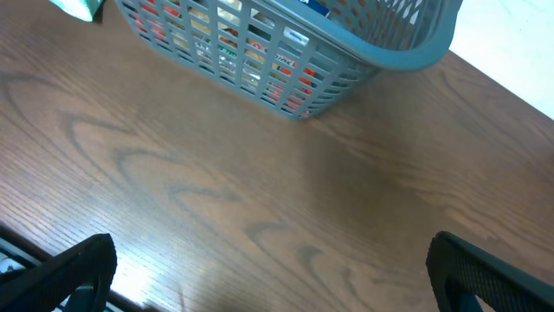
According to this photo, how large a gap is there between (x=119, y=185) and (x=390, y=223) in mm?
451

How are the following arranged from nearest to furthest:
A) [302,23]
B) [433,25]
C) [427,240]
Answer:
[302,23] → [433,25] → [427,240]

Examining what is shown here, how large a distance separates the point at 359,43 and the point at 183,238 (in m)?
0.355

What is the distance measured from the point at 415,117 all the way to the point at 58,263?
60.6 centimetres

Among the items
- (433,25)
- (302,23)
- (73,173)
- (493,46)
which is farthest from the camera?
(493,46)

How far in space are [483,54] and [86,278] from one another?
2.510ft

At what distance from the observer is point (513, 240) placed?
53.5 cm

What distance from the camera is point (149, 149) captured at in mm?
442

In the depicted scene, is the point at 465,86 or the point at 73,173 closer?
the point at 73,173

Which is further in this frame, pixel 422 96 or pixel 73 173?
pixel 422 96

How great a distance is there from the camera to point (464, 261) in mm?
78

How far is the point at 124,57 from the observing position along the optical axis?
18.50 inches

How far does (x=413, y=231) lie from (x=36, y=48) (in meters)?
0.701

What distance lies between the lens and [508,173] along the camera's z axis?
574mm

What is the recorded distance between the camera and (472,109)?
59.8 cm

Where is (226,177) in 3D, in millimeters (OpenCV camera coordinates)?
(-78, 36, 456)

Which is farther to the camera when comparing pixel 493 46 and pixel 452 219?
pixel 493 46

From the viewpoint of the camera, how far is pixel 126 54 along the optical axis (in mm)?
472

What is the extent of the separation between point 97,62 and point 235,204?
32.6cm

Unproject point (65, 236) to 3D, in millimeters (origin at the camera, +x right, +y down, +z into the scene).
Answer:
(-295, 115, 392)

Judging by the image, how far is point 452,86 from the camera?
602mm

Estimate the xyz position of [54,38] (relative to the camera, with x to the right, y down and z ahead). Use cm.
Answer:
(-35.8, -19.0, 45.4)

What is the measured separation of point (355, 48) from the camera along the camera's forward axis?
0.751 feet
